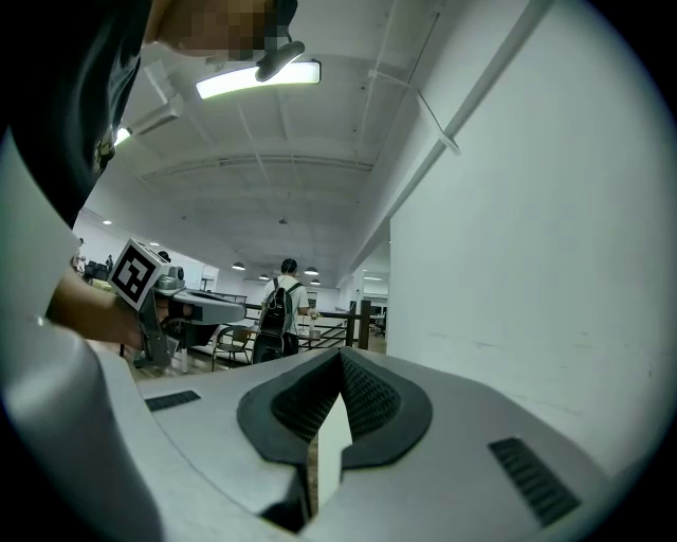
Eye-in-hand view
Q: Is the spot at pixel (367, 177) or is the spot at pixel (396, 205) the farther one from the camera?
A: the spot at pixel (367, 177)
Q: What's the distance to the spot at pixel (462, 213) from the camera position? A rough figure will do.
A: 0.7 m
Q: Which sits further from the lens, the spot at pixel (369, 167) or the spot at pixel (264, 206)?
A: the spot at pixel (264, 206)
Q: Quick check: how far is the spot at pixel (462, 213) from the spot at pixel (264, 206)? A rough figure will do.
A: 4.7 m
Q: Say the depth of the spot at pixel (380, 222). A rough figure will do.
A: 1.9 m
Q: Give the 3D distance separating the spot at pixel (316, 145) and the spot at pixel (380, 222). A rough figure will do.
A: 1.7 m
